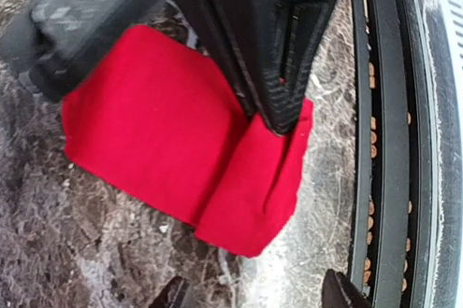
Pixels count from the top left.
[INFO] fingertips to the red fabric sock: 9.0 centimetres
